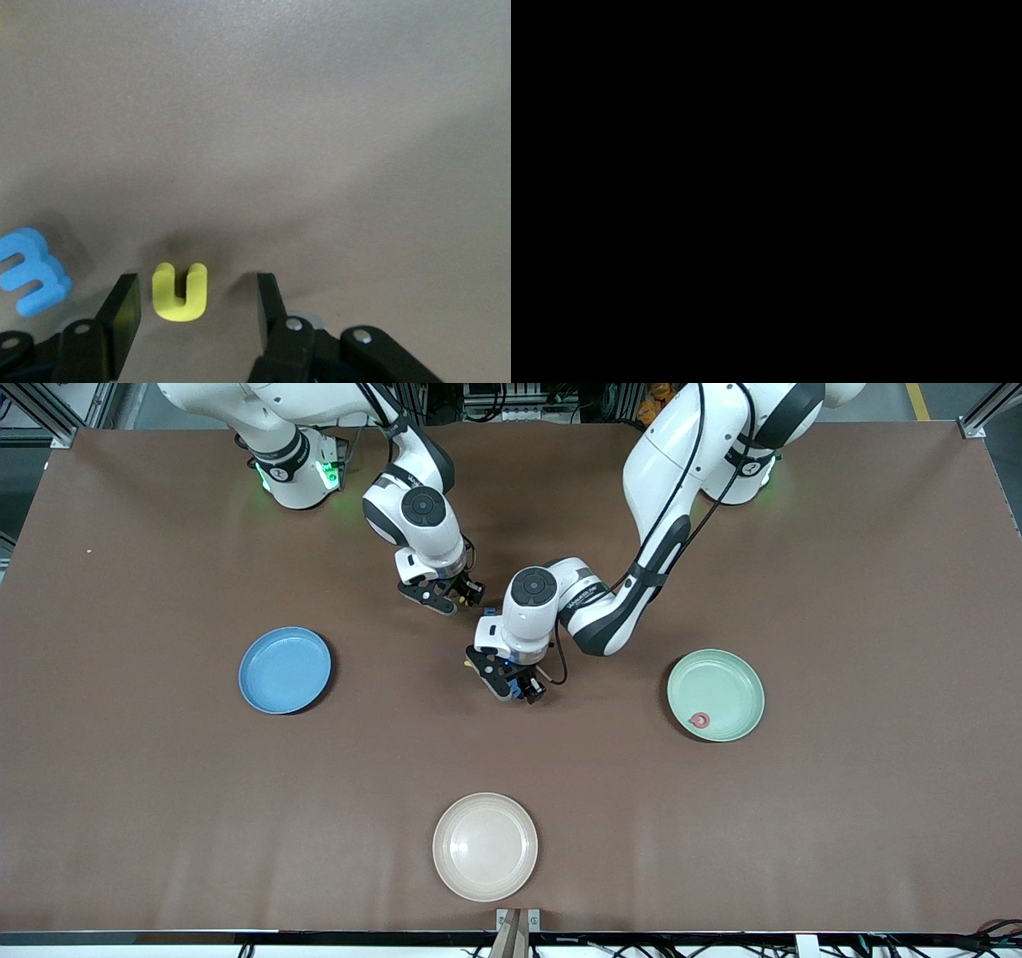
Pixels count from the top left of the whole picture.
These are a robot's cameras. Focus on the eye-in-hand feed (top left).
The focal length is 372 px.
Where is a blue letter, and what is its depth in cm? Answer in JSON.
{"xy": [25, 271], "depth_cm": 15.7}
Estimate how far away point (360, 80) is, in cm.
15.0
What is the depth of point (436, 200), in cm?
16.0
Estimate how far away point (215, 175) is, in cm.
15.8
